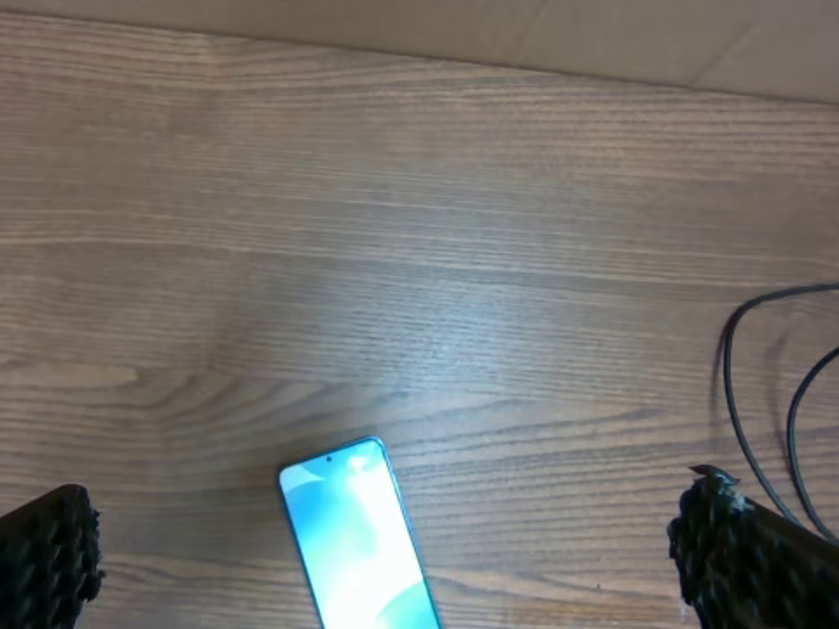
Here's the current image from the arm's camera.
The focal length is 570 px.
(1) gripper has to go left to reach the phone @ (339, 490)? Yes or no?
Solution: Yes.
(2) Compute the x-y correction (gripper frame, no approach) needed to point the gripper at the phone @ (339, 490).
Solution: 2.1 centimetres left, 20.3 centimetres down.
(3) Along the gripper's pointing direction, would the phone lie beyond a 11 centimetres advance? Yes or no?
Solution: Yes.
